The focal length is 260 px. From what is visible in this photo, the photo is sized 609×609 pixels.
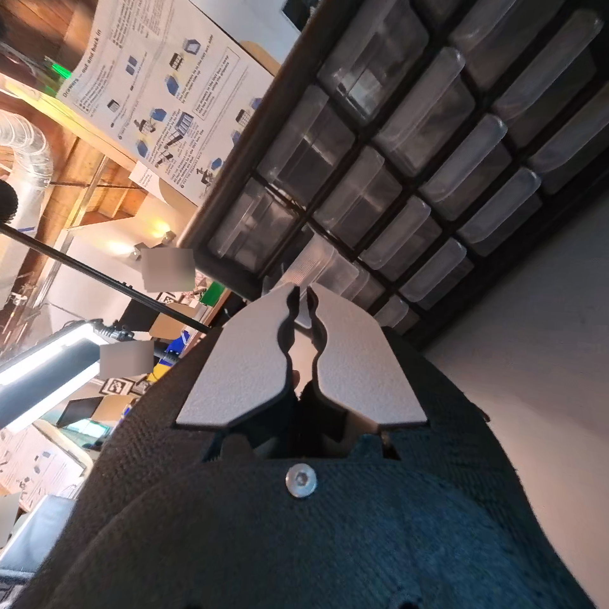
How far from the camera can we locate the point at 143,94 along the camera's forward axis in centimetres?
49.6

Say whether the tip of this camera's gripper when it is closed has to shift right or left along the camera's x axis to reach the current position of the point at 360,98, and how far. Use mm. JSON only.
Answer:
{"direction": "right", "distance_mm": 34}

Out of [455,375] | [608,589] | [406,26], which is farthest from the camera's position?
[455,375]

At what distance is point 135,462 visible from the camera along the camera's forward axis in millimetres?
56

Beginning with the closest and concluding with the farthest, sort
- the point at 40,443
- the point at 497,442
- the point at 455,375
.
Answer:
the point at 497,442, the point at 455,375, the point at 40,443

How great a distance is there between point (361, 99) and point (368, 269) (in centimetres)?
10.7

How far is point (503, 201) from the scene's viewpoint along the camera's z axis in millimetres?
181

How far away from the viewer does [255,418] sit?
0.065 metres

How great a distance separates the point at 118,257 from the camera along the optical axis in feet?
14.603

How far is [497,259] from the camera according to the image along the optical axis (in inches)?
7.96

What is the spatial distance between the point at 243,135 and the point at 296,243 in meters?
0.072

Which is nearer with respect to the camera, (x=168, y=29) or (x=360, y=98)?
(x=360, y=98)

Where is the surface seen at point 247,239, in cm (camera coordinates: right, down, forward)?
(-4.0, -4.5, 17.8)

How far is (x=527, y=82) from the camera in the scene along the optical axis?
151mm

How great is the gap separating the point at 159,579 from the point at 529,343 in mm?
216

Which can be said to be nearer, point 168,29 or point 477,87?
point 477,87

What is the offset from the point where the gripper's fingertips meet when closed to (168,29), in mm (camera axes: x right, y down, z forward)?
(-244, -486, 317)

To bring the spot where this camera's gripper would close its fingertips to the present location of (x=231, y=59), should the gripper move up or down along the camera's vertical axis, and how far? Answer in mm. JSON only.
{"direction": "up", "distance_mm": 442}

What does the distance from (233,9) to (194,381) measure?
532.5cm

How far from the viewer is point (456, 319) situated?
22.0 centimetres

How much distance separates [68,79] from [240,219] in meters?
0.636

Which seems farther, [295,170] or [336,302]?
[295,170]

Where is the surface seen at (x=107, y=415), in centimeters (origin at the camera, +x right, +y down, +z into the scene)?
(-191.5, 108.3, 248.2)

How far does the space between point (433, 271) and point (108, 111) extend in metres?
0.678

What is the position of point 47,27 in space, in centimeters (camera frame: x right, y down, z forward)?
(-263.2, -283.7, 261.9)

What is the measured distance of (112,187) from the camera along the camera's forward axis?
15.857ft

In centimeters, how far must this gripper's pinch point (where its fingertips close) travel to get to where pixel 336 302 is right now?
3.9
